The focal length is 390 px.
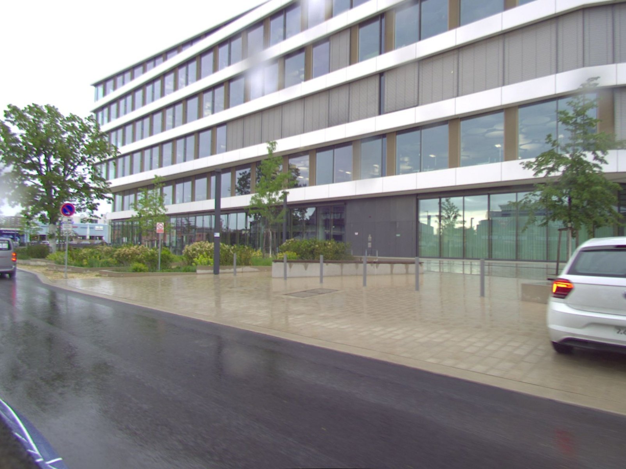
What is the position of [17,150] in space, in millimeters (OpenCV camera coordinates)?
(-26964, -7454, 36987)

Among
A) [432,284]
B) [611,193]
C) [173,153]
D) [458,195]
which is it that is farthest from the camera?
[173,153]

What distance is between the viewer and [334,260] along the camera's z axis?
739 inches

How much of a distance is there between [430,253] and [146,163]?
3821cm

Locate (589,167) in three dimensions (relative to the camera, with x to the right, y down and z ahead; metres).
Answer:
(9.88, -2.34, 13.48)

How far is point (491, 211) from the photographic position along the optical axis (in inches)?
937

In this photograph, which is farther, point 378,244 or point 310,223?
point 310,223

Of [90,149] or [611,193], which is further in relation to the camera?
[90,149]

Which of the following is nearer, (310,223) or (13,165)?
(13,165)

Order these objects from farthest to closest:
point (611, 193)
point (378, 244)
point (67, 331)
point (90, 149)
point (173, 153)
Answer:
point (173, 153) > point (90, 149) > point (378, 244) > point (67, 331) > point (611, 193)

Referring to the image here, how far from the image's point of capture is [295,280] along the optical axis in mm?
14982

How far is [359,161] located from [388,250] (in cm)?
690

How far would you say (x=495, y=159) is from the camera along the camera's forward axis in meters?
22.0

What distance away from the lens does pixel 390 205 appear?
94.4ft

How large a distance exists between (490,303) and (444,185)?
16.8m

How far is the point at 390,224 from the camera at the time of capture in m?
28.6

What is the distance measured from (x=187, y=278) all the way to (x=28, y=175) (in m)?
33.2

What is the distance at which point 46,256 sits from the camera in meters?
34.9

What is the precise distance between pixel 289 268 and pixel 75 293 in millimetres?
7016

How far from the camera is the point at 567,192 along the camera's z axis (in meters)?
14.6

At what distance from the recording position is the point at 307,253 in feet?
64.8

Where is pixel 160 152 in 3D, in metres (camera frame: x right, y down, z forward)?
(-18.88, -9.92, 49.42)

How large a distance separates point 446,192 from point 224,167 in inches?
912
